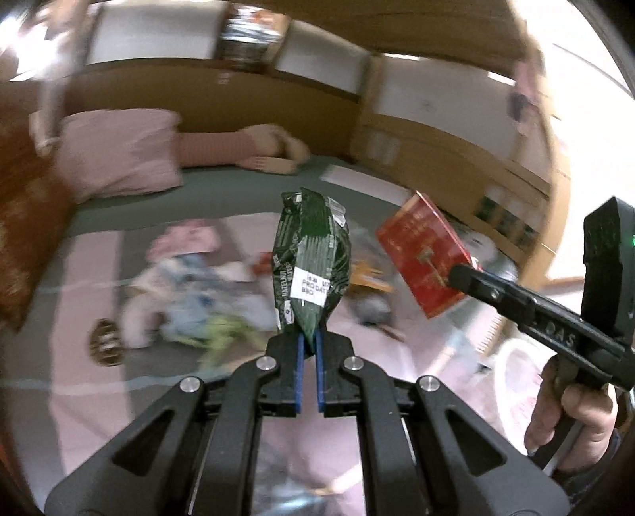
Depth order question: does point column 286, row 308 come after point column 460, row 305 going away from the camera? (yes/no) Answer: No
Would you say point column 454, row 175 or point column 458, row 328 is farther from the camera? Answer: Point column 454, row 175
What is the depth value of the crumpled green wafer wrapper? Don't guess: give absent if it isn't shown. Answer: ~12 centimetres
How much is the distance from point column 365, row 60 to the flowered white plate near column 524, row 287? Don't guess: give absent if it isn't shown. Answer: absent
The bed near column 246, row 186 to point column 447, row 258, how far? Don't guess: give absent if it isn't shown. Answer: ~77 centimetres
